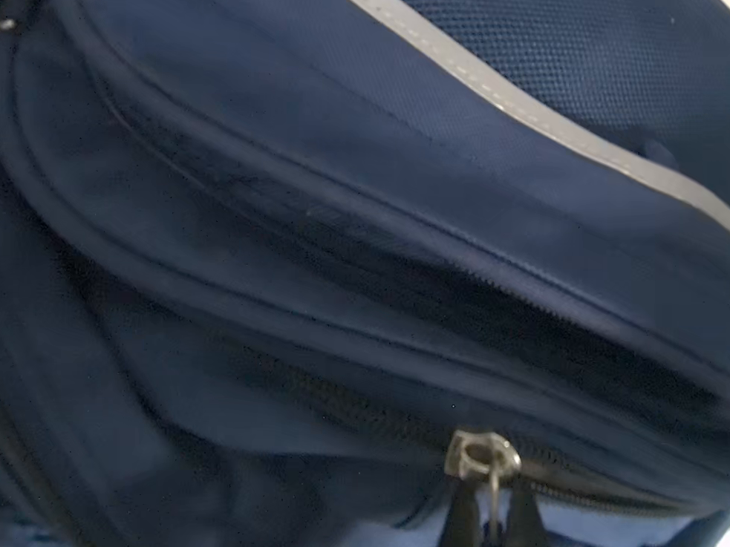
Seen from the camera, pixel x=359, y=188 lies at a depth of 10.7 cm.
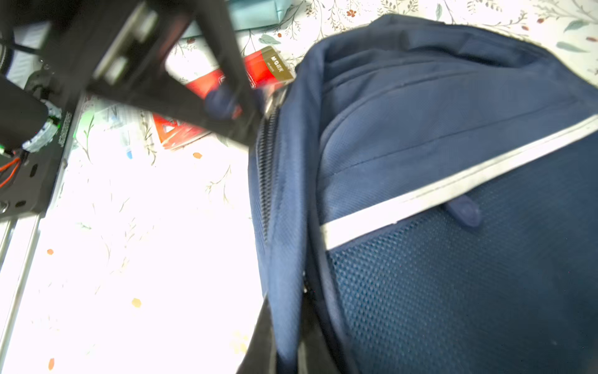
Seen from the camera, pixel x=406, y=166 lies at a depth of 9.8 cm.
